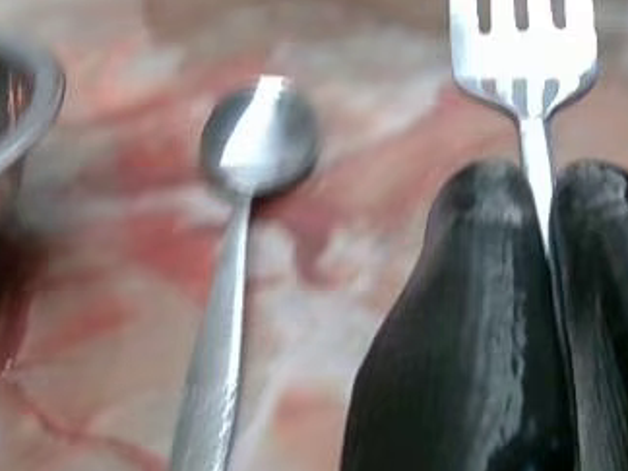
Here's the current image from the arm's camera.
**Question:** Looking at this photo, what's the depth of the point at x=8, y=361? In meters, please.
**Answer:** Depth: 0.206 metres.

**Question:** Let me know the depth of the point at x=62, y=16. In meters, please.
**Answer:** The camera is 0.495 metres from the point at x=62, y=16.

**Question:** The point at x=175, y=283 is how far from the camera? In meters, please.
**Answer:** 0.230 metres from the camera.

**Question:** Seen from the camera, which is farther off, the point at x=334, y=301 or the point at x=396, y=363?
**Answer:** Farther: the point at x=334, y=301

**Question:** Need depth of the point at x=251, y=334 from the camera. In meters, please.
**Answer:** It's roughly 0.207 metres from the lens.

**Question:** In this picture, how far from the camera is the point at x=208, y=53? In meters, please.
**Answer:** 0.415 metres, roughly.

